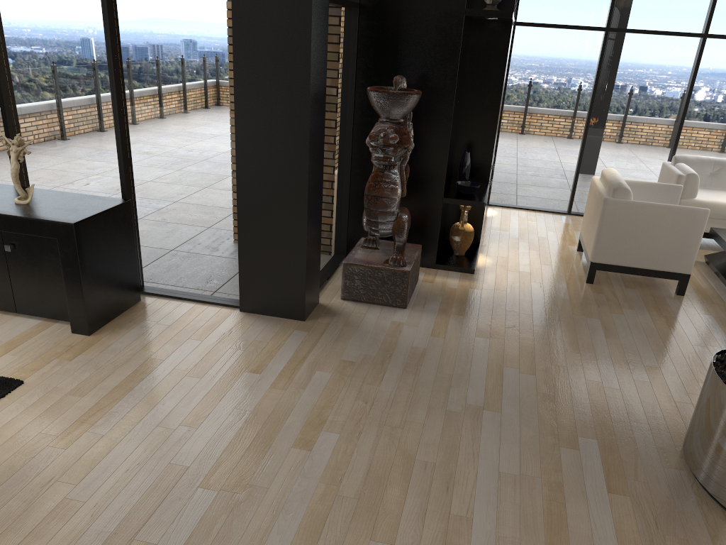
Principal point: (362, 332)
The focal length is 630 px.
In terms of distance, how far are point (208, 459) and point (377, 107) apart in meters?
2.71

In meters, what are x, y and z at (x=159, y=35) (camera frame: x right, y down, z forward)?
(-1.27, -1.85, 3.90)

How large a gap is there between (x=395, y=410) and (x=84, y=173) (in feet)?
9.25

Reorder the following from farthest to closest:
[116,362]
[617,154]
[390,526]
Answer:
[617,154] > [116,362] > [390,526]

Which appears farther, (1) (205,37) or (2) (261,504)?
(1) (205,37)

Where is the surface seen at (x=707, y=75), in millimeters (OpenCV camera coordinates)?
(3712, -2763, 6736)

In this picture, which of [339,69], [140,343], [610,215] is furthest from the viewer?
[610,215]

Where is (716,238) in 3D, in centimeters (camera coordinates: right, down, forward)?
(332, -88, 588)

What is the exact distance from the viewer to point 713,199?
642cm

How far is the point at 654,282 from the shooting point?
5.58 metres

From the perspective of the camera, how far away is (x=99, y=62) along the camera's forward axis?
13.3 ft

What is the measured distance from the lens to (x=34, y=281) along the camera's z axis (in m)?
4.02

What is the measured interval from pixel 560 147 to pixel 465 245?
101 inches

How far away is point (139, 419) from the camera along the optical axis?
3215 millimetres

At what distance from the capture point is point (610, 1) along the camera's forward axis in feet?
21.8

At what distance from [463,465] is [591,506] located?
23.6 inches

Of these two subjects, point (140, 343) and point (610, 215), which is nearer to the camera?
point (140, 343)

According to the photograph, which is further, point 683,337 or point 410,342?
point 683,337

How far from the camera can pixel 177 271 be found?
458cm

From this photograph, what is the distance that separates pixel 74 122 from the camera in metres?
4.27

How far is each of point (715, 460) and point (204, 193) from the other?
134 inches

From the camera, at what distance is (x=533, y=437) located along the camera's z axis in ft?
10.8

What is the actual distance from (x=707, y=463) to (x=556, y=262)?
3.25 m
